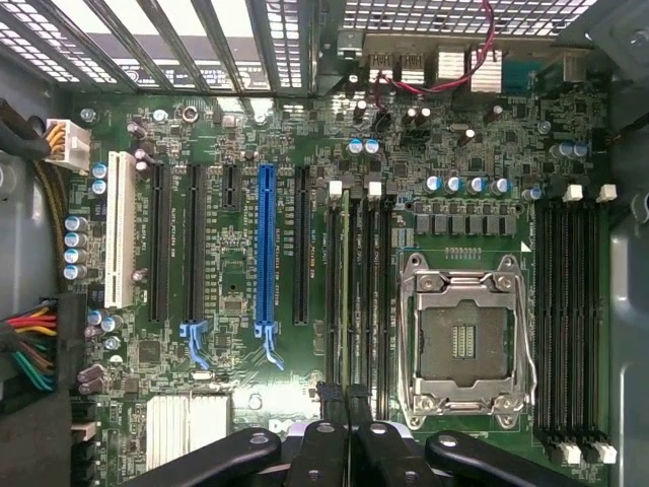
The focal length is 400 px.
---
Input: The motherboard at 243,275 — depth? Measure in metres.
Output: ~0.234 m
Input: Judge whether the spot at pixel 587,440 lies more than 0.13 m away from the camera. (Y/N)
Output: Y
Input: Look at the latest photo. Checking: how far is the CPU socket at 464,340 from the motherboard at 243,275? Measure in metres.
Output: ~0.136 m
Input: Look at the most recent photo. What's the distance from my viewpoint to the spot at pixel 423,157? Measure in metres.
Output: ~0.239 m
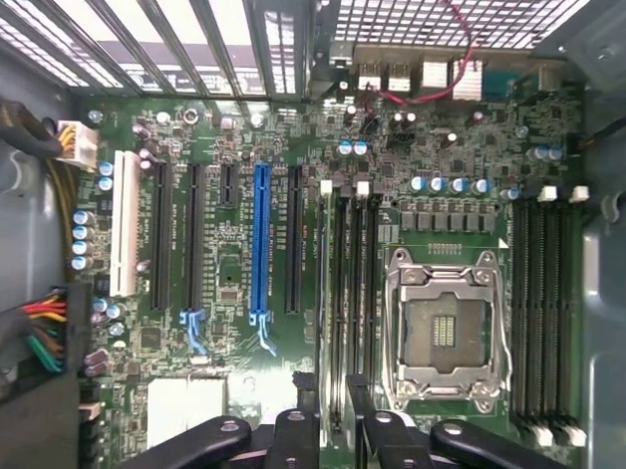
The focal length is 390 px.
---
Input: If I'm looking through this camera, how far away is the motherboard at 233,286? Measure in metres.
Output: ~0.246 m
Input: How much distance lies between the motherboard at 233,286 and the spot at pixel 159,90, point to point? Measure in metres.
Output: ~0.129 m
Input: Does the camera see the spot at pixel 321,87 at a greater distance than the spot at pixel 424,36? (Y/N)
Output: Y
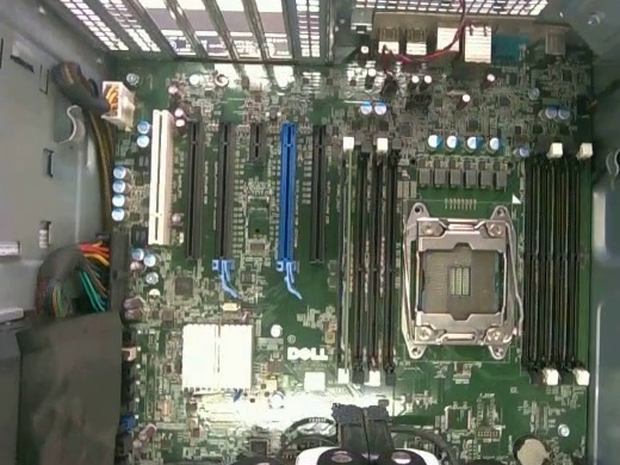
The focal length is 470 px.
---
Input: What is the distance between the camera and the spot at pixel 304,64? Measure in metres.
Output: ~0.322 m
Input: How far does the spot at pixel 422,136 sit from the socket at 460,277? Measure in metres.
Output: ~0.099 m
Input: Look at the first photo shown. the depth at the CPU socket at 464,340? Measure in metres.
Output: ~0.235 m
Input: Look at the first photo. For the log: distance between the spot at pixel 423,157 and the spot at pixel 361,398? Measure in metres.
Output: ~0.160 m
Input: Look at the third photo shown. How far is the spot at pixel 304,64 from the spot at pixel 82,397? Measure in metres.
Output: ~0.242 m
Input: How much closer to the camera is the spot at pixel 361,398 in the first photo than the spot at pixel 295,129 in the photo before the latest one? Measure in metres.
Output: 0.125 m
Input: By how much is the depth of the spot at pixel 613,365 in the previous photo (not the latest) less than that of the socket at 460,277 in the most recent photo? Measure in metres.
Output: 0.080 m
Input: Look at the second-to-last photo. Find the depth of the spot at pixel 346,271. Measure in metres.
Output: ~0.247 m
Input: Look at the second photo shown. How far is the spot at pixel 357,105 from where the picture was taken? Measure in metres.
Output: ~0.253 m
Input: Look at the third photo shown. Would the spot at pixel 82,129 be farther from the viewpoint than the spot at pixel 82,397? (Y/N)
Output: Y
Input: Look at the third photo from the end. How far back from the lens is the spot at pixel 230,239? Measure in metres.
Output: ~0.234 m
